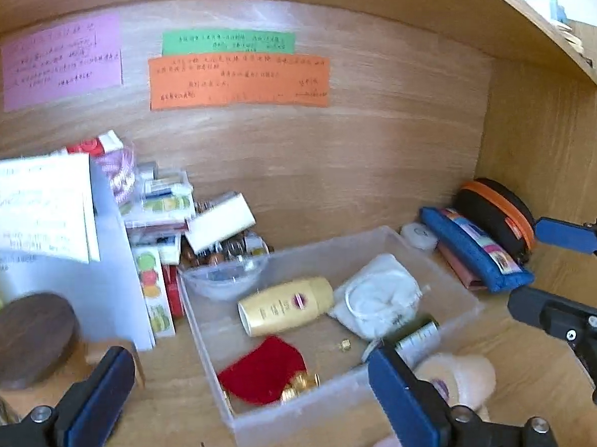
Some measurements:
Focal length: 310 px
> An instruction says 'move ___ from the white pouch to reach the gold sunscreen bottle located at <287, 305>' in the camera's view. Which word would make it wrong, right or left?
right
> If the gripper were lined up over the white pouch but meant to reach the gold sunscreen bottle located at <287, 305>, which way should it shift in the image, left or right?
left
